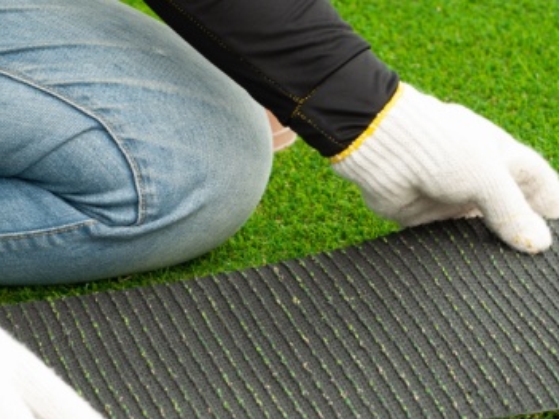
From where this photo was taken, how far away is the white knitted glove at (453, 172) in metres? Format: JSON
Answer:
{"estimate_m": 1.58}
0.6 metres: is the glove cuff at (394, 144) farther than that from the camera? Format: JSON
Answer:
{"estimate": true}
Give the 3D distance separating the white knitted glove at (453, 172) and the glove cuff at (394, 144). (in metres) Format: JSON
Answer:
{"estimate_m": 0.05}
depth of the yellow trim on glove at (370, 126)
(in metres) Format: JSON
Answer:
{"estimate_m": 1.57}
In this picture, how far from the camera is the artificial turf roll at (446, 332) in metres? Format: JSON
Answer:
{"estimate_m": 1.56}
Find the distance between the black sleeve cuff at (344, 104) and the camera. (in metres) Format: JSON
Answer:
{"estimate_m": 1.56}
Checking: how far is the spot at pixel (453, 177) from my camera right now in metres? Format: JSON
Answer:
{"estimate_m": 1.59}
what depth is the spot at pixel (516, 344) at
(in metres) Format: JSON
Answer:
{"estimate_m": 1.54}
